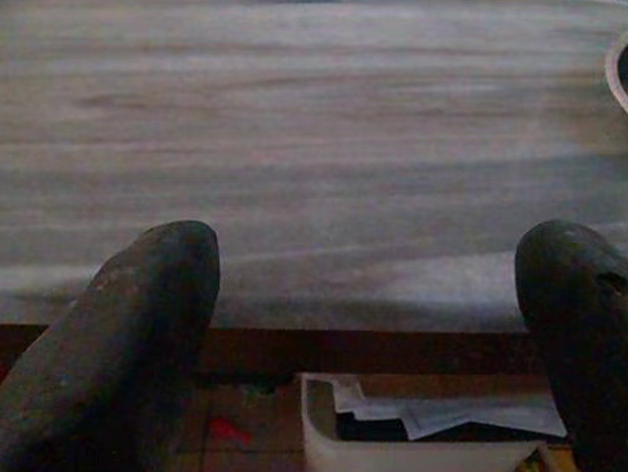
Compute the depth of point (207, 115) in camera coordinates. 9.6 inches
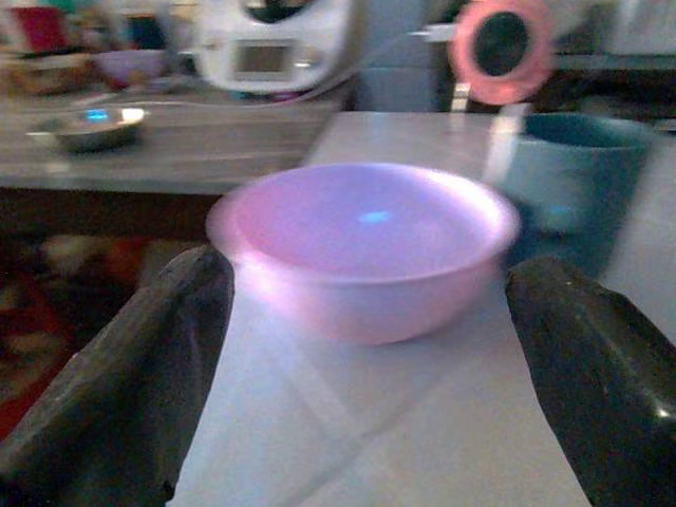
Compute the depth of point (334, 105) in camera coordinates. 30.2 inches
